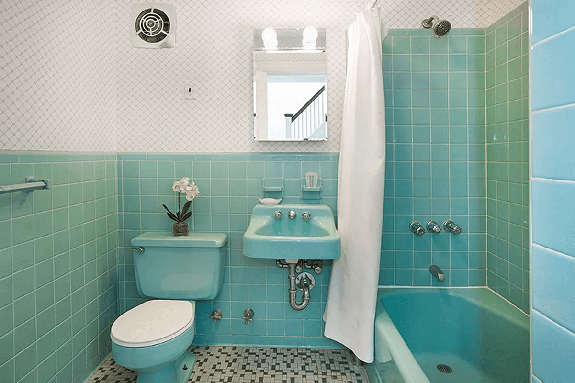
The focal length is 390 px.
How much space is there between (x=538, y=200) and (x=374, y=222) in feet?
4.02

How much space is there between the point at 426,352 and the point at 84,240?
1.94 metres

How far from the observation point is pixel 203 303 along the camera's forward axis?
2.39m

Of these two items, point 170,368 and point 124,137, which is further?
point 124,137

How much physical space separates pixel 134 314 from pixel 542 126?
183cm

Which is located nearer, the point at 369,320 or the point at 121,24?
the point at 369,320

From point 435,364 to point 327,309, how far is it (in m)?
0.63

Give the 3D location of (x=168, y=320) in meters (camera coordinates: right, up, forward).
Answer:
(-0.56, -0.60, 1.81)

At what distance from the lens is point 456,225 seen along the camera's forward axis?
7.35 ft

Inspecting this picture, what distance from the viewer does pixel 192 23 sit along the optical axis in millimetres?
2320

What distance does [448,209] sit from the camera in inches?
90.6

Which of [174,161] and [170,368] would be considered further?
[174,161]

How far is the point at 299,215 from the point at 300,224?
2.1 inches

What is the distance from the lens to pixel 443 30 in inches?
85.4

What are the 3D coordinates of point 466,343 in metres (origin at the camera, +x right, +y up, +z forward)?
(0.97, -0.83, 2.10)

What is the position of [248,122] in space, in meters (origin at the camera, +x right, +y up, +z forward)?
(-0.24, 0.42, 2.33)

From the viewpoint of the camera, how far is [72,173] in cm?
191

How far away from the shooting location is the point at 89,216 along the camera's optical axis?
2.06 meters

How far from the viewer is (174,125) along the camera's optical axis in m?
2.34

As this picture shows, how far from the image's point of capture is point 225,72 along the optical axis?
7.62 feet

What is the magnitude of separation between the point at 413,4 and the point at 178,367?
244cm
